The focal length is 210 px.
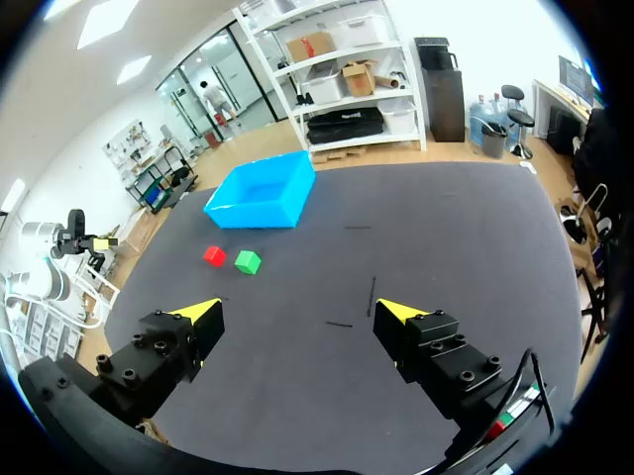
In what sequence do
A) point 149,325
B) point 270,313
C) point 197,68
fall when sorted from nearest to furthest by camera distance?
point 149,325 → point 270,313 → point 197,68

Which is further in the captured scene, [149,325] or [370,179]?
[370,179]

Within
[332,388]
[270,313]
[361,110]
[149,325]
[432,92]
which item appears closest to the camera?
[149,325]

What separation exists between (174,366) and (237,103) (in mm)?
4361

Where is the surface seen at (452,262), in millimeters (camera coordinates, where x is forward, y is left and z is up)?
(239, -204, -45)

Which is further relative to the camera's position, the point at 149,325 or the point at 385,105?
the point at 385,105

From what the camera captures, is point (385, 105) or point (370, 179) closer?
point (370, 179)

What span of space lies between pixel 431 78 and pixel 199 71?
410.1cm

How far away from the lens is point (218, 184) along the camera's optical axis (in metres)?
2.542

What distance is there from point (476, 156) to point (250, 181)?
5.841 feet

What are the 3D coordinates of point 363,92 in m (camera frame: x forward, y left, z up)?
(1.285, -0.428, 1.040)

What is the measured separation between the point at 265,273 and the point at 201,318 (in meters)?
0.273

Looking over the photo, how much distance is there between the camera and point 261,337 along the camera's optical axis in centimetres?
27.8

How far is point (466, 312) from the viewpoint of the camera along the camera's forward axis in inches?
7.47

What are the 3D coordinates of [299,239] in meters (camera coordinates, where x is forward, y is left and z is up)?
(0.379, 0.011, -0.017)

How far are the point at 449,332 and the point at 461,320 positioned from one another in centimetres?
19.4

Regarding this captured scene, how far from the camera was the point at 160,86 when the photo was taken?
3095 millimetres

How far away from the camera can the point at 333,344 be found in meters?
0.237

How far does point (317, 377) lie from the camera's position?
213 mm

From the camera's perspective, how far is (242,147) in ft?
10.272

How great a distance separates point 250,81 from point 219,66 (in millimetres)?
741

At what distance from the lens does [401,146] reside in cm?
165.6

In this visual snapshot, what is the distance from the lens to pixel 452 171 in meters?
0.340
